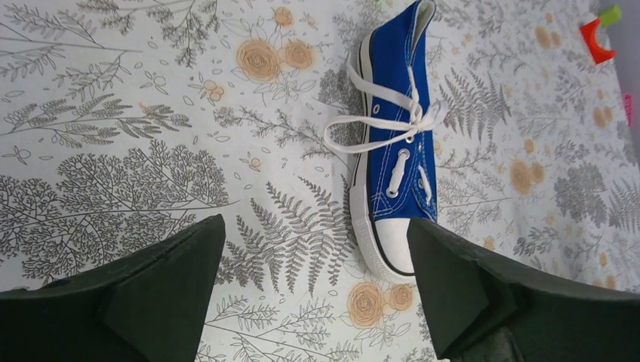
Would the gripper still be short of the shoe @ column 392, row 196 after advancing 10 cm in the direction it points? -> No
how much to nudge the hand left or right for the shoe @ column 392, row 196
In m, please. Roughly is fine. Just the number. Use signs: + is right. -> 0.06
